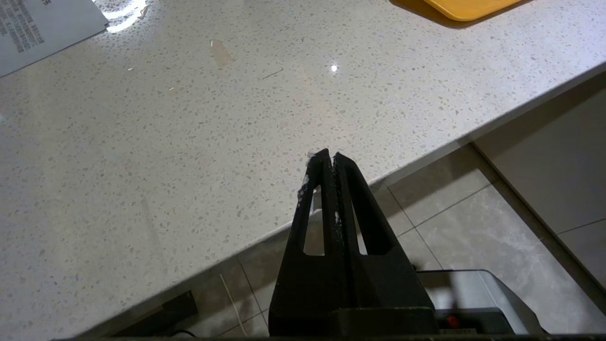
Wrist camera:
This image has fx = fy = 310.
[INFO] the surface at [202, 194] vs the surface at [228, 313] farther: the surface at [228, 313]
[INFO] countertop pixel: [189, 142]
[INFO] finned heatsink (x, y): no finned heatsink in this image
